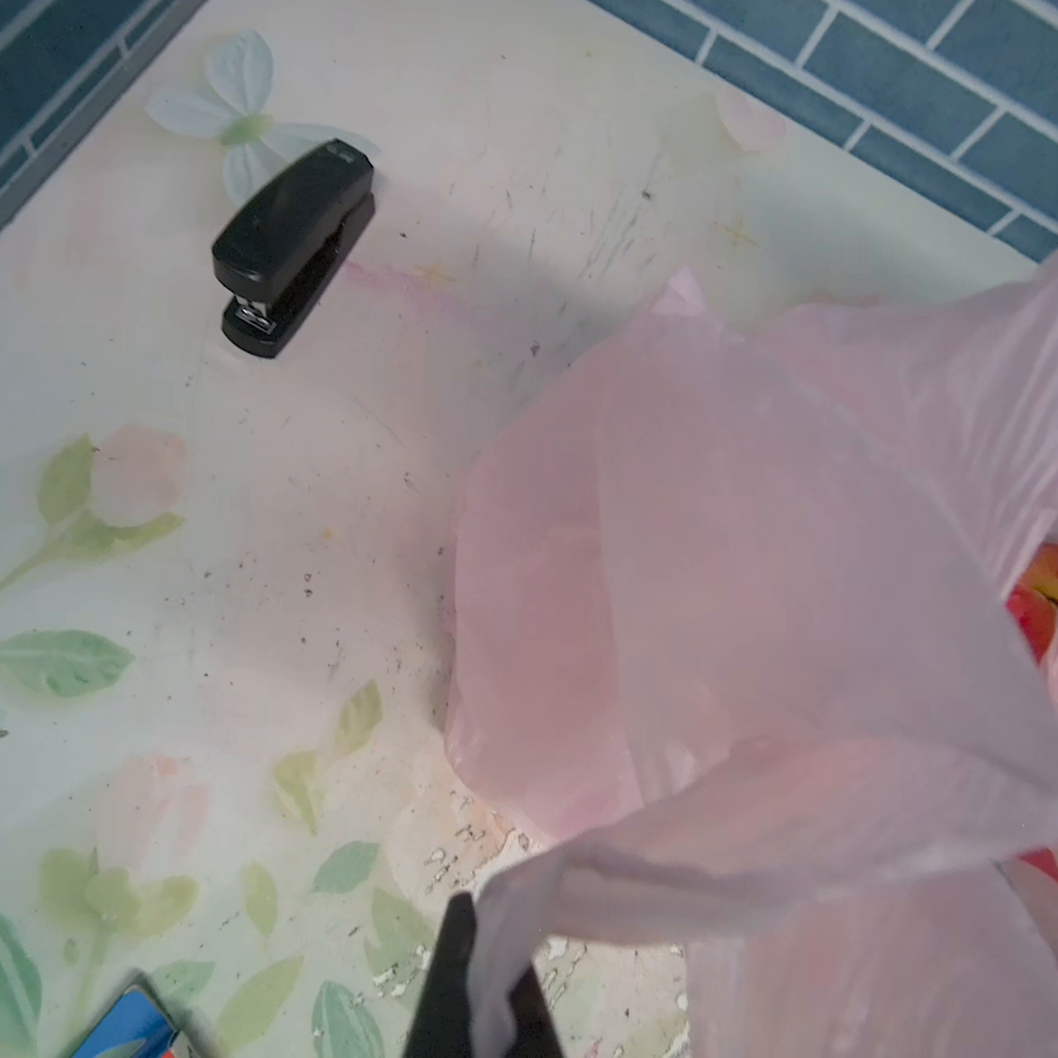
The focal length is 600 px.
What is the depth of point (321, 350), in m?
0.302
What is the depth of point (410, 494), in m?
0.290
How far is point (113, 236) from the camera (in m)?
0.299
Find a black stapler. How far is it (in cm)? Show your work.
Location: (293, 244)
Opposite edges: (224, 334), (350, 145)
Span in the image = √((350 - 224)² + (334 - 145)²) = 227 px
Actual span ≈ 10.6 cm
Distance from the camera = focal length · actual span / span in the image = 600 · 10.6 / 227 = 28.0 cm
